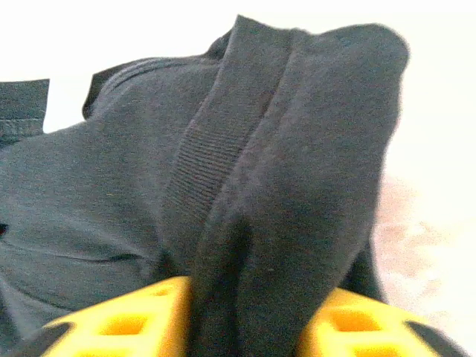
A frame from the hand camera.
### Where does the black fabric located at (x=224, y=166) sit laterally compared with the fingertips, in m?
left: 0.005 m

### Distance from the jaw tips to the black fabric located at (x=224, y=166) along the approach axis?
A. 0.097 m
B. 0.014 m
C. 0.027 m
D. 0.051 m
B. 0.014 m

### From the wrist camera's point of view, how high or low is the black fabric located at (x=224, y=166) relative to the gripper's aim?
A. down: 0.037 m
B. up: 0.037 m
B. up: 0.037 m

